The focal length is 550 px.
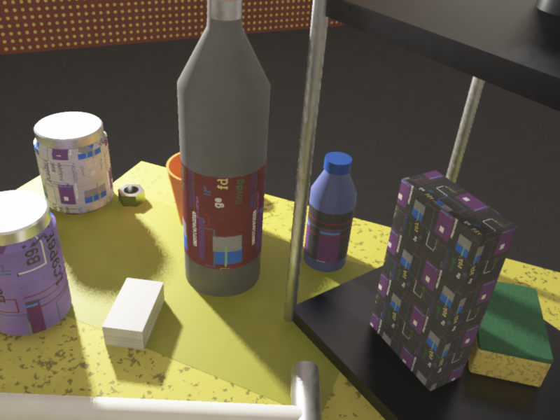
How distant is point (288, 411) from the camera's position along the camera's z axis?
46.5cm

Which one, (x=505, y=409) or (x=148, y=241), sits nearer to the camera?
(x=505, y=409)

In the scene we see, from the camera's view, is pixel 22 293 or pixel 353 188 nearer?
pixel 22 293

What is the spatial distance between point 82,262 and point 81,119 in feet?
0.63

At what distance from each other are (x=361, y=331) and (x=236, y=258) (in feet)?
0.50

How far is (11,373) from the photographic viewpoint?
20.06 inches

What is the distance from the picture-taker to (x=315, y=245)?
643mm

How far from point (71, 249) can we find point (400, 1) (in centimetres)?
47.7

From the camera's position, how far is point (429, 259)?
46.2cm

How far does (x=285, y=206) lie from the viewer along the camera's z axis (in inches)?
30.44

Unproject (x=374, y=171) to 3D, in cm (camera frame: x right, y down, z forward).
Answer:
(43.9, -18.0, 252.9)

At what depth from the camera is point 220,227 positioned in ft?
1.83

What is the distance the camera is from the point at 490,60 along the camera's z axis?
306 mm

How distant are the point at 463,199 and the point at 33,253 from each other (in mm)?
382

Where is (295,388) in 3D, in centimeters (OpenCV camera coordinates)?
(1.4, 16.0, 48.9)

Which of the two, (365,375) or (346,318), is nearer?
(365,375)

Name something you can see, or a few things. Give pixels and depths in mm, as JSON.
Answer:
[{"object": "jar", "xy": [73, 162], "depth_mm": 676}, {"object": "bottle", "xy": [222, 155], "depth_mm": 512}, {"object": "nut", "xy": [131, 194], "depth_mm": 740}]

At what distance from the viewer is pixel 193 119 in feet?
1.64
